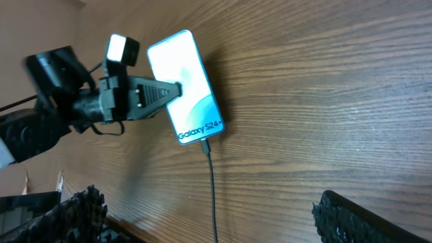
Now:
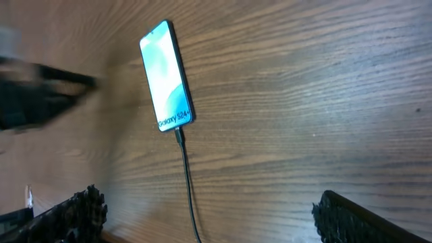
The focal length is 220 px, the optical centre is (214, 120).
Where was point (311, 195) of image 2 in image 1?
hidden
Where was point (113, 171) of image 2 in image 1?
[148, 166]
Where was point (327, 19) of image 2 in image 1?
[381, 46]
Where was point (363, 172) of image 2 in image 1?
[407, 190]
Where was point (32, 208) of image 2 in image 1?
[60, 193]
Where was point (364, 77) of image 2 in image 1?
[415, 100]
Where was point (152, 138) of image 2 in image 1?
hidden
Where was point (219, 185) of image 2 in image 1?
[254, 188]
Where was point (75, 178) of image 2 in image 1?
[108, 168]
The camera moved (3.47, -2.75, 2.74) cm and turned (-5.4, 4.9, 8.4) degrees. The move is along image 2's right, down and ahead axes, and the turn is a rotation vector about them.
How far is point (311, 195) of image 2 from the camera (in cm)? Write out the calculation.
Match in image 1: hidden, so can't triangulate
Depth ≈ 22.6 cm
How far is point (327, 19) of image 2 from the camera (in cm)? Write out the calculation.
Match in image 1: (381, 46)
Lens distortion: small
Corrected for the turn = (381, 46) rotated by (5.4, -4.9, -8.4) degrees = (346, 5)
Shift in x = 346 - 327 = 19 px
Pixels from centre = 346 - 214 = 132 px
Depth = (focal length × move right - pixels from centre × move ahead) / shift = (220 × 3.47 - 132 × 2.74) / 19 = (763.4 - 361.68) / 19 = 401.72 / 19 = 21.1 cm
